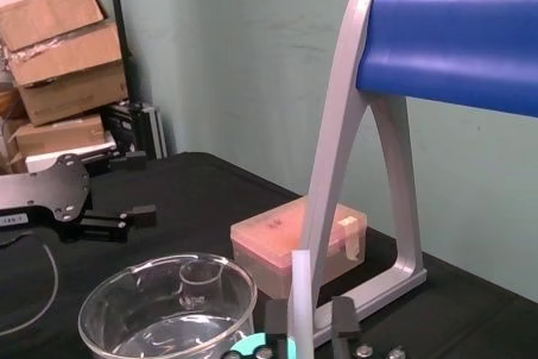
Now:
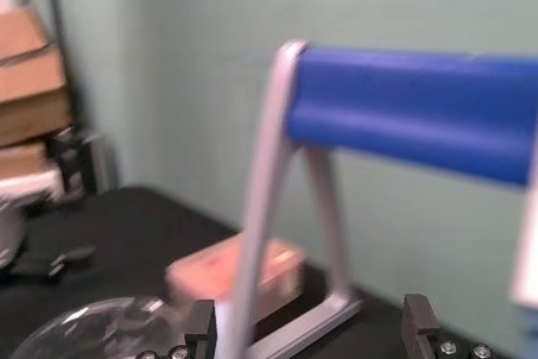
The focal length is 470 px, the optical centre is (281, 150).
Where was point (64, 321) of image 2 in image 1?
[133, 271]
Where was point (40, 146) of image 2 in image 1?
[98, 119]
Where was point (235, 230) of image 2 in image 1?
[294, 195]
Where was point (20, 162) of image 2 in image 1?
[81, 133]
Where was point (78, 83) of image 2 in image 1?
[134, 57]
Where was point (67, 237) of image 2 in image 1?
[128, 200]
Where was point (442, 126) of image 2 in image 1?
out of view
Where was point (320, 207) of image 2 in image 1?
[389, 167]
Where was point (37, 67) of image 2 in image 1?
[96, 40]
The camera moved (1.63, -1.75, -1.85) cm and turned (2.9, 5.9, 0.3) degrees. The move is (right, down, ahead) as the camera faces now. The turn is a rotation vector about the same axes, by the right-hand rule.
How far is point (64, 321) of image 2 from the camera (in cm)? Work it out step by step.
Same point in image 1: (133, 271)
Lens distortion: small
With the camera's turn undone = (133, 271) rotated by (-2.9, -5.9, -0.3) degrees = (76, 303)
Parallax in y = 303 - 321 = -18 px
Pixels from centre = 303 - 150 = 153 px
Depth = (focal length * move down - pixels from centre * move ahead) / parallax = (470 * (-1.75) - 153 * (-1.85)) / (-18) = (-822.5 - (-283.05)) / (-18) = -539.45 / (-18) = 30.0 cm
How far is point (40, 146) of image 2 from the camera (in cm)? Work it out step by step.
Same point in image 1: (98, 119)
Lens distortion: small
With the camera's turn undone = (98, 119) rotated by (-2.9, -5.9, -0.3) degrees = (40, 143)
Parallax in y = 143 - 146 = -3 px, too small to triangulate
Depth by eye ~ 172.7 cm
